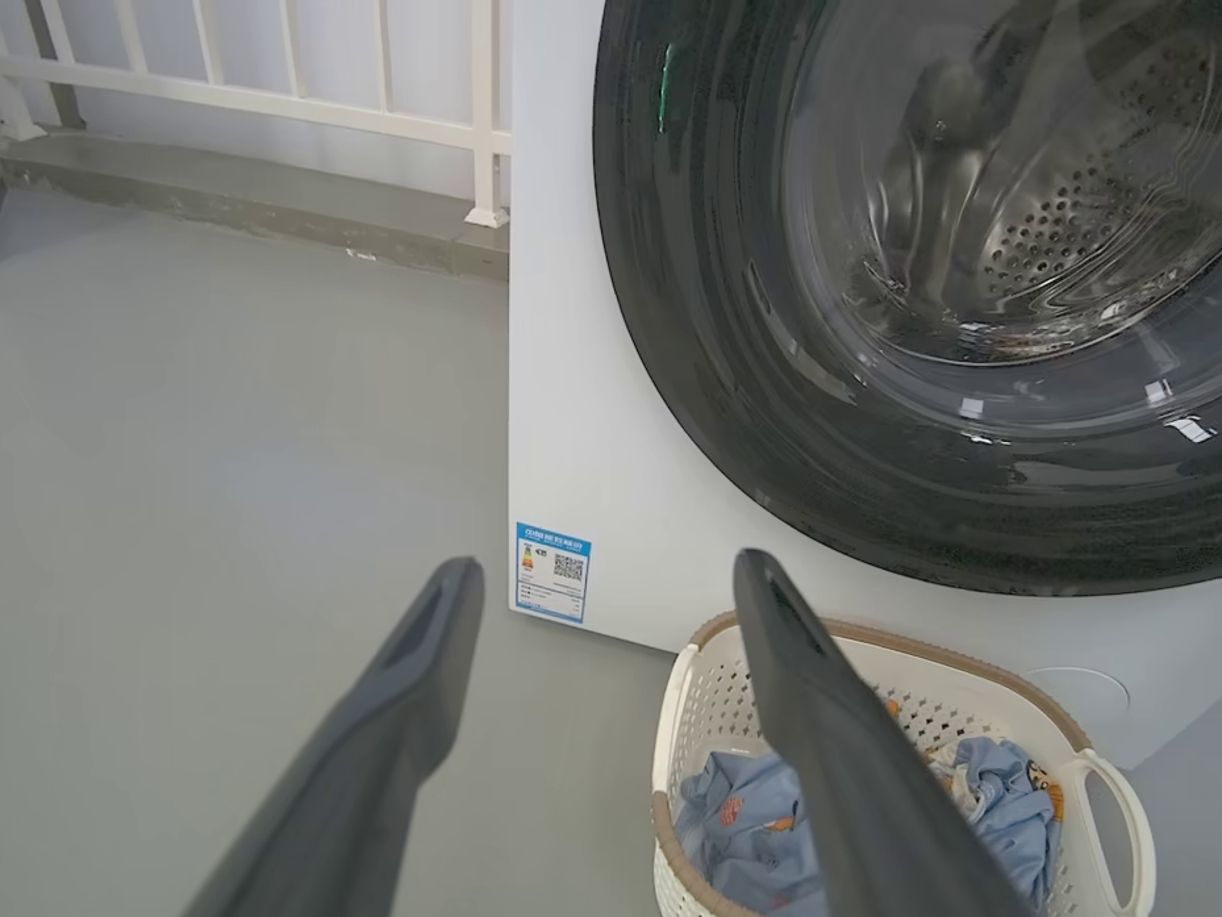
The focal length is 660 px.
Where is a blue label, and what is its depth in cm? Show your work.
Location: (551, 572)
Opposite edges: (515, 570), (587, 577)
Size in the image = √((587 - 515)² + (577 - 570)²) = 72 px
Actual size ≈ 6.3 cm
Depth = focal length × actual size / size in the image = 660 × 6.3 / 72 = 57.8 cm
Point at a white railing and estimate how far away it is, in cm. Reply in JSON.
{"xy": [317, 109], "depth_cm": 112.6}
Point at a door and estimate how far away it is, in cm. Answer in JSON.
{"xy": [707, 394], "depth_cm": 37.8}
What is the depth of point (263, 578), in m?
0.613
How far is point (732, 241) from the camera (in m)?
0.345
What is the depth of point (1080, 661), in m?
0.475
